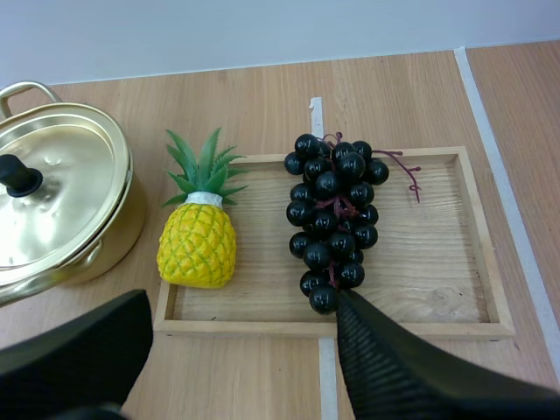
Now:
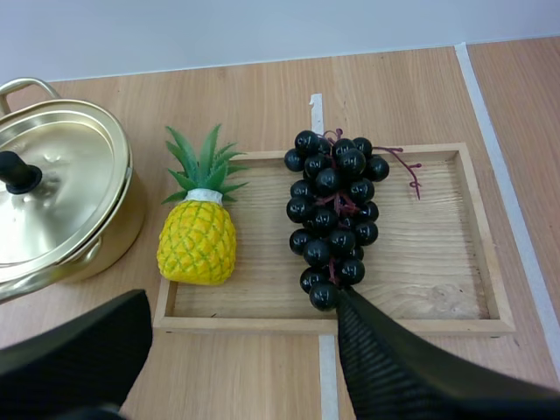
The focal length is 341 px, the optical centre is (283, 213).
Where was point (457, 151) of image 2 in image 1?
[456, 155]
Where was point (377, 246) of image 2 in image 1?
[377, 249]
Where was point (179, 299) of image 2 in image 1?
[179, 302]
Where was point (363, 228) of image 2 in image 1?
[363, 232]
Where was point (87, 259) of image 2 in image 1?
[88, 262]
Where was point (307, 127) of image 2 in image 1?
[307, 130]
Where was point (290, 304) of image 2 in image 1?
[290, 308]
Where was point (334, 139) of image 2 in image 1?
[334, 143]
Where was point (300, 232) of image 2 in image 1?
[300, 235]
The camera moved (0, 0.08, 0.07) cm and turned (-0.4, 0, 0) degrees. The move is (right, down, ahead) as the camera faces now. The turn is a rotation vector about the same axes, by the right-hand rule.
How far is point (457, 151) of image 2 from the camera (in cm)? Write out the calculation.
Match in image 1: (456, 155)
Lens distortion: small
Without the rotation = (456, 155) rotated by (0.4, 0, 0) degrees = (456, 153)
Disparity in y = 153 - 151 = 2 px, too small to triangulate
Depth ≈ 29.7 cm
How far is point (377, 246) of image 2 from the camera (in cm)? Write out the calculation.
Match in image 1: (377, 249)
Lens distortion: small
Without the rotation = (377, 249) rotated by (0.4, 0, 0) degrees = (377, 247)
Disparity in y = 247 - 246 = 1 px, too small to triangulate
Depth ≈ 28.3 cm
